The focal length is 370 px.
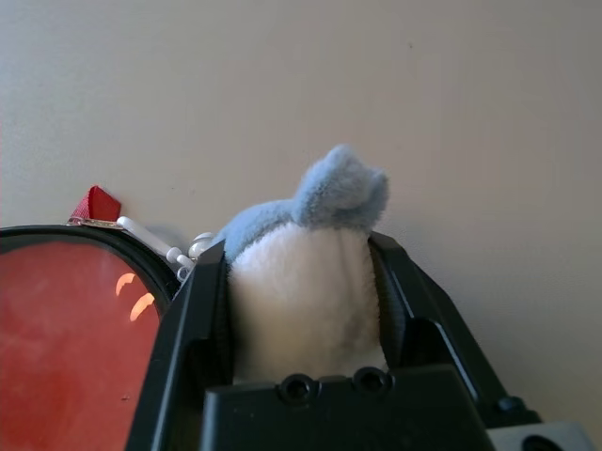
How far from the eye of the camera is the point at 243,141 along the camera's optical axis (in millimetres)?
200

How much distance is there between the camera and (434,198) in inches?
6.77

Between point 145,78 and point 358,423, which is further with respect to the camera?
point 145,78

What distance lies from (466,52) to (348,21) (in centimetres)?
6.9

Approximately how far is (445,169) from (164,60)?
0.18 metres

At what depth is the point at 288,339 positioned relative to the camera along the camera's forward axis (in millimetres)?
107

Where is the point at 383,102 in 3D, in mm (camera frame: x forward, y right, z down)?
(193, 46, -64)

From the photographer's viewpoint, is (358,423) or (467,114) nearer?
(358,423)

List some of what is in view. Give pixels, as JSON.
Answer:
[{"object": "plush wad", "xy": [310, 272]}]

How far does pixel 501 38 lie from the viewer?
0.20m

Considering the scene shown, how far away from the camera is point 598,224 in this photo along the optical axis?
0.518ft

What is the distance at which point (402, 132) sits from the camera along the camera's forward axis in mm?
186

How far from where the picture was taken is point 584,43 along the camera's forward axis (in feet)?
0.62

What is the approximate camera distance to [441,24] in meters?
0.21

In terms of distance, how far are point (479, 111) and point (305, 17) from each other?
0.12m

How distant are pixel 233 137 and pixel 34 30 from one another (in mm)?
172

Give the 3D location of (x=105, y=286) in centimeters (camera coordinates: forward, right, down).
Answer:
(18.2, -9.4, 3.0)

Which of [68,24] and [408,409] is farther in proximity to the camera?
[68,24]
